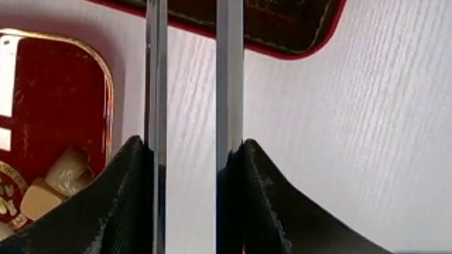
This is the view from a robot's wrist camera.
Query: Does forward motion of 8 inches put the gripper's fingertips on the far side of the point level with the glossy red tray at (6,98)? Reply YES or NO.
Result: YES
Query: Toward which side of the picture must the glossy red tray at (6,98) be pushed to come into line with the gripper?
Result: right
